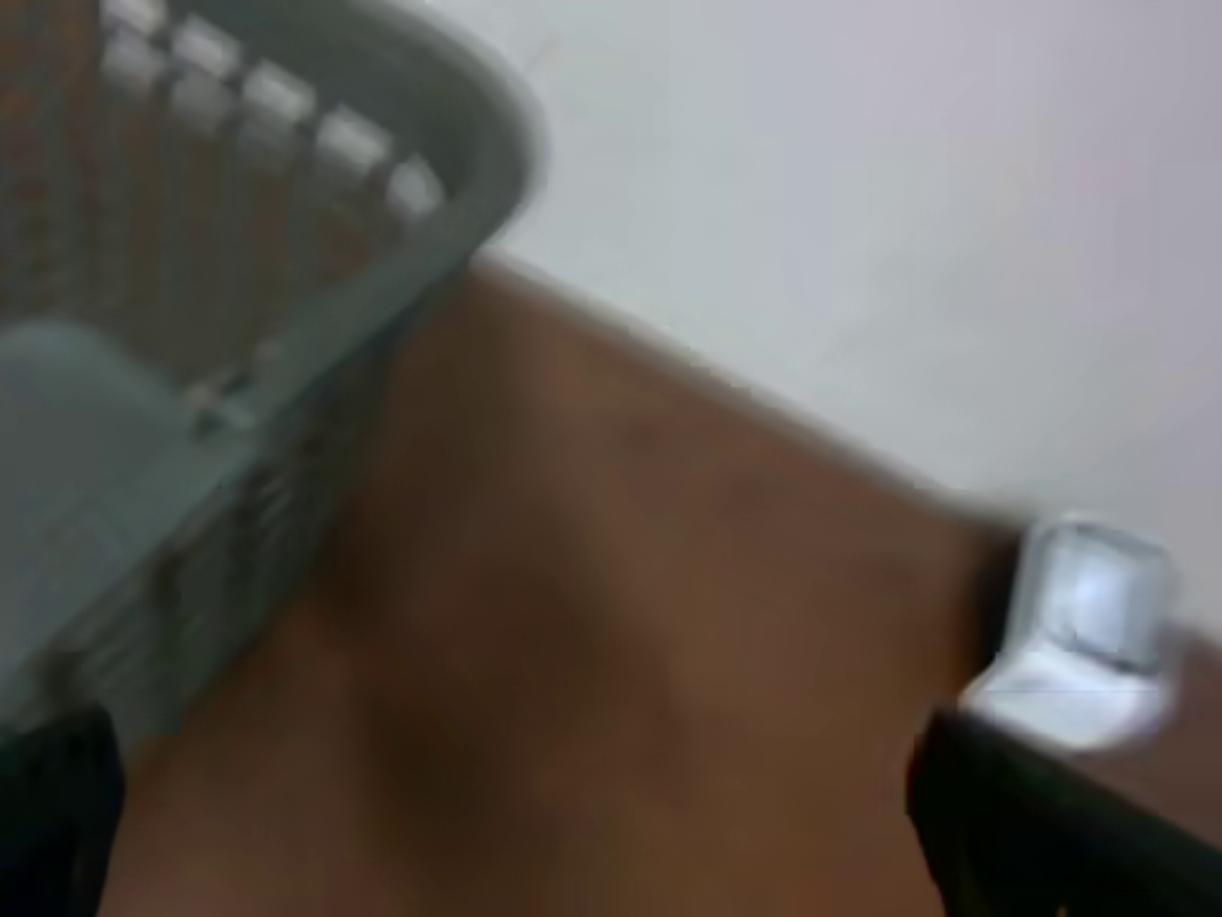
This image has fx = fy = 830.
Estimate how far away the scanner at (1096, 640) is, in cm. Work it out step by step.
Real size: about 10.1 cm
Edge pixels: (1009, 608), (1172, 669)
Apparent size = sqrt((1172 - 1009)^2 + (669 - 608)^2) = 174 px
Distance = focal length * real size / apparent size = 830 * 10.1 / 174 = 48.2 cm
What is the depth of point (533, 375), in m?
0.593
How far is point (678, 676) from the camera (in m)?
0.483
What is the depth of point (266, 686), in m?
0.418
